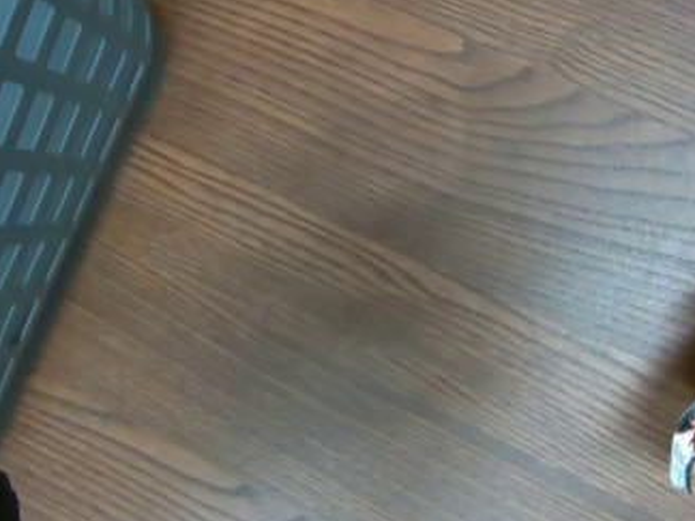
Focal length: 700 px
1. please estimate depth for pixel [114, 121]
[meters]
Somewhere near 0.389 m.
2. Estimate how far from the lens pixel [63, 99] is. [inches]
Close to 13.1 in.
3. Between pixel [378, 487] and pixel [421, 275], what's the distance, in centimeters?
approx 12.4 cm
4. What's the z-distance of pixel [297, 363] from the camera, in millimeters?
Looks like 405 mm.
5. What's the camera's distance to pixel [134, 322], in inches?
Estimated at 16.7 in.
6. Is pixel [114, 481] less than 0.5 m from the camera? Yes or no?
yes
